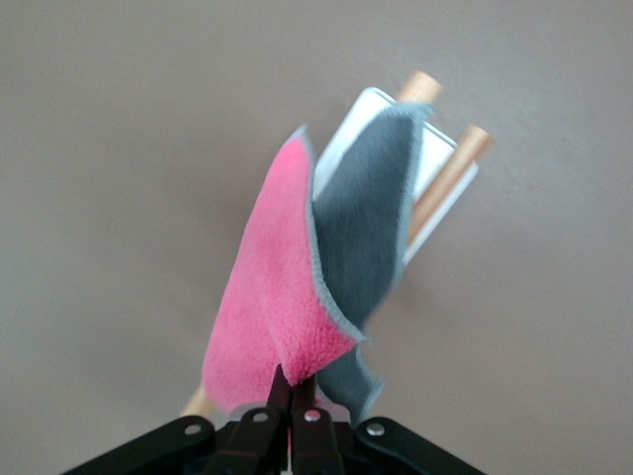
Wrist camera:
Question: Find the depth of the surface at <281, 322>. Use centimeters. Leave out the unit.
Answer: 14.8

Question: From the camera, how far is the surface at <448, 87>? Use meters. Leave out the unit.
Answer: 0.289

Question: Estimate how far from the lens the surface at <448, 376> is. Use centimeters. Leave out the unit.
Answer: 34.0

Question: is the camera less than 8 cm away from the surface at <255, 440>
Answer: Nope.

